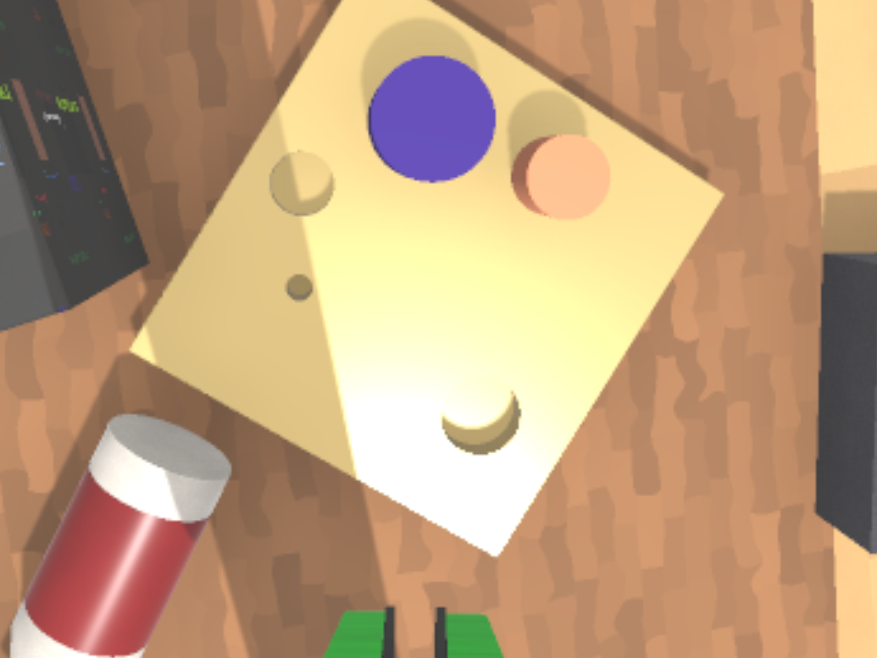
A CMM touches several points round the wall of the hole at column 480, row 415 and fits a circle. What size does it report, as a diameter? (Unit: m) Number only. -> 0.029
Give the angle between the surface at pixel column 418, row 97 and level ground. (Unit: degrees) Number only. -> 0
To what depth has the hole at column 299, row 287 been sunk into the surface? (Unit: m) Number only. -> 0.014
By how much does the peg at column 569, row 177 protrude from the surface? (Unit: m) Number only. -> 0.026
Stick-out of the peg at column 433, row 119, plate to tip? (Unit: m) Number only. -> 0.023
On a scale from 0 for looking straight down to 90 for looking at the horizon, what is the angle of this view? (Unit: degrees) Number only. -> 13
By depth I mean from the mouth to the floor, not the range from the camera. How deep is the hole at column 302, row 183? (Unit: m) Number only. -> 0.008
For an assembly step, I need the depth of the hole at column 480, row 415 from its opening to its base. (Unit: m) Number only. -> 0.012
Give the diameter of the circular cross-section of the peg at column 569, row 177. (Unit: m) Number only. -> 0.027
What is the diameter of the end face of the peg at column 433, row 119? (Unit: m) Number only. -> 0.040
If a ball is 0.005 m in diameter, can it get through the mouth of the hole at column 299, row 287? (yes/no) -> yes
